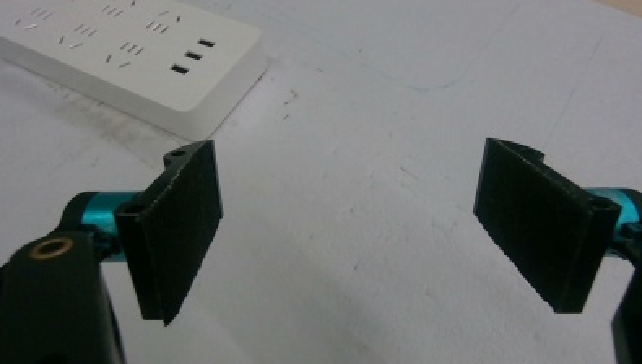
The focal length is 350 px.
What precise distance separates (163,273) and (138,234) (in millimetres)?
12

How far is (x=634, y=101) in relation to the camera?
0.816ft

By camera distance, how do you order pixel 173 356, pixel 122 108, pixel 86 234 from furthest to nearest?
1. pixel 122 108
2. pixel 173 356
3. pixel 86 234

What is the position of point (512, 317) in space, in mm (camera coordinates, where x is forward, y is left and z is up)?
(172, -94, -66)

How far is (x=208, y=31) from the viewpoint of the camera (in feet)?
0.78

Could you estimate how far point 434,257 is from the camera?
188mm

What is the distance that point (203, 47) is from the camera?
0.23 meters

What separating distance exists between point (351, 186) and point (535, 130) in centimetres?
13.2

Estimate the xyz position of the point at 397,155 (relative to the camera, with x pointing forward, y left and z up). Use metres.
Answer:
(0.222, -0.048, 0.017)

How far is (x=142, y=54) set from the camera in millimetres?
227

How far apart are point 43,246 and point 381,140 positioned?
190 millimetres

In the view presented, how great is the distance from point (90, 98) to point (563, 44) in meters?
0.36

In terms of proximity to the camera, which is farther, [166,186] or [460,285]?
[460,285]

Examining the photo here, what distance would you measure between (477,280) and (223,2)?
0.29 m

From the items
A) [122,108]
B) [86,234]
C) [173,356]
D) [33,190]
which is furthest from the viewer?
[122,108]

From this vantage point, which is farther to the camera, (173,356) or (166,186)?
(173,356)

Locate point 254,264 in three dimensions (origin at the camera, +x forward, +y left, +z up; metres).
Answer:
(0.185, 0.035, -0.043)

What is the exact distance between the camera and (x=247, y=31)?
0.782ft

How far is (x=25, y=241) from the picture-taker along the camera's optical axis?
190mm

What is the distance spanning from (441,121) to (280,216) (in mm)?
126

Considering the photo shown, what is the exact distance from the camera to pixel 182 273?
0.09m

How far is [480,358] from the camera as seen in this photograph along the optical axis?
0.16 metres

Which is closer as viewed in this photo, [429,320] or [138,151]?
[429,320]
